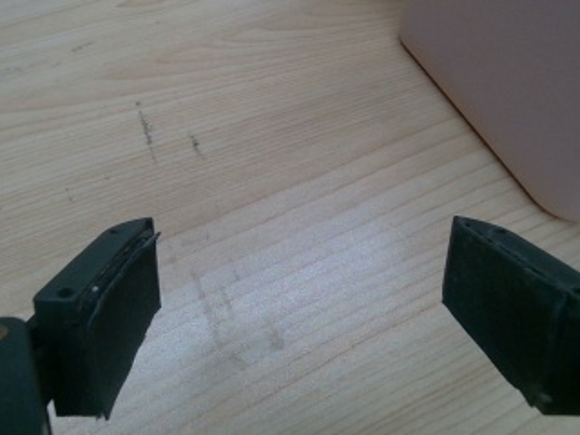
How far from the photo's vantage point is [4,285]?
0.158m

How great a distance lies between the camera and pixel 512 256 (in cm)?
8.1

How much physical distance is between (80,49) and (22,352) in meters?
0.214

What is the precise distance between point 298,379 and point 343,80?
0.500 feet

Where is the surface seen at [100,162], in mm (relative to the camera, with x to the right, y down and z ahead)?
(-93, -27, 186)

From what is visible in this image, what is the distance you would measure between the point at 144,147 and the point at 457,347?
165mm

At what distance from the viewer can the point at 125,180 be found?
18.2 centimetres

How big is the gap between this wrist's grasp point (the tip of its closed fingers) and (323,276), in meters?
0.058

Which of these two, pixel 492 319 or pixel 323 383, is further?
pixel 323 383

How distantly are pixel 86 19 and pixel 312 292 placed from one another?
21.0cm

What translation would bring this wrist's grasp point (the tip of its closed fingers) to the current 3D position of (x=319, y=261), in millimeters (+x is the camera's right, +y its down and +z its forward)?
(11, 12, 57)

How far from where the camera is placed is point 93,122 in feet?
0.641

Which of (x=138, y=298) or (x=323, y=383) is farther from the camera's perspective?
(x=323, y=383)

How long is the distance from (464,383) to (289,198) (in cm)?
10.2

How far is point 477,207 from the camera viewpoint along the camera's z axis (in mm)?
186

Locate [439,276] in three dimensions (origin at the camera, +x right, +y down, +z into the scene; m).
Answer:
(0.063, 0.025, 0.171)

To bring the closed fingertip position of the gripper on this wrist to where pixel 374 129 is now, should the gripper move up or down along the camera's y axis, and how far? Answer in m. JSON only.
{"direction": "up", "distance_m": 0.052}

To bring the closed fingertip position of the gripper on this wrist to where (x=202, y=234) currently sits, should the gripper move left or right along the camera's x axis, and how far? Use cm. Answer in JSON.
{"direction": "left", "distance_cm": 4.0}

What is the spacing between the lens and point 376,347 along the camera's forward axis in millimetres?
157

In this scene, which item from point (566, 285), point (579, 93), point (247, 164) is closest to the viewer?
point (566, 285)

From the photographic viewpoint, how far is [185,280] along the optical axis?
0.537ft

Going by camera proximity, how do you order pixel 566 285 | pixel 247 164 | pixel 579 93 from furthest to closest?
pixel 247 164 → pixel 579 93 → pixel 566 285

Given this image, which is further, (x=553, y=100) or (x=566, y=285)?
(x=553, y=100)

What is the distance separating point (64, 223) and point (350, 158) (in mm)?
137

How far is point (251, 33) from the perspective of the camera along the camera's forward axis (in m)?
0.227

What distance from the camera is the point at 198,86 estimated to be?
0.209 metres

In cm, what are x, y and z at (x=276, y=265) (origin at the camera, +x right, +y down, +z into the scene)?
(-0.6, 2.1, 16.9)
